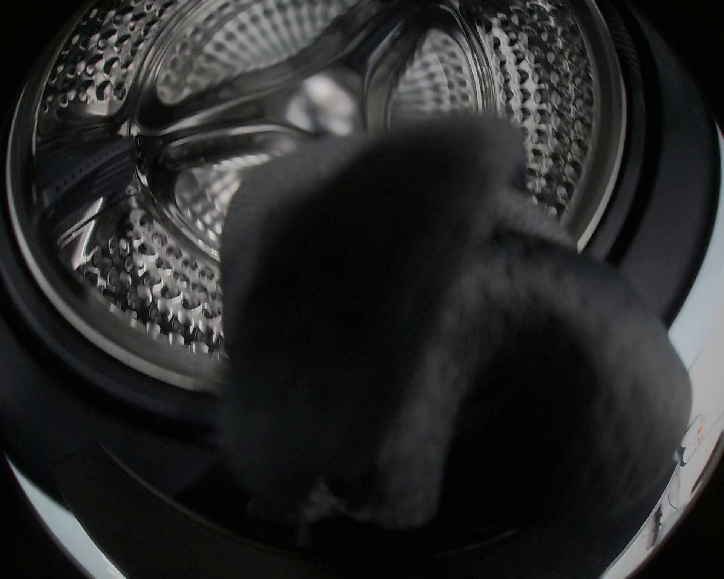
Query: Along the viewing direction, how far away is point (307, 113) (mm)?
Result: 165 mm.
